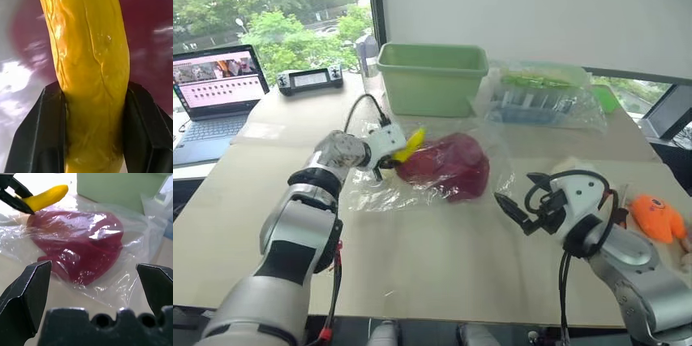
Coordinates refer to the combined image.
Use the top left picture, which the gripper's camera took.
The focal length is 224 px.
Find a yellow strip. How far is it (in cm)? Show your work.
Pixel: (89, 52)
Edges: (54, 68), (129, 53)
Apparent size = √((129 − 54)² + (68 − 53)²) = 76 px
Actual size ≈ 2.5 cm
Distance from the camera = focal length × actual size ÷ apparent size = 224 × 2.5 ÷ 76 = 7.4 cm
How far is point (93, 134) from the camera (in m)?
0.075
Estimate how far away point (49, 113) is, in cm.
6.9
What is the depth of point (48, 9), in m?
0.073
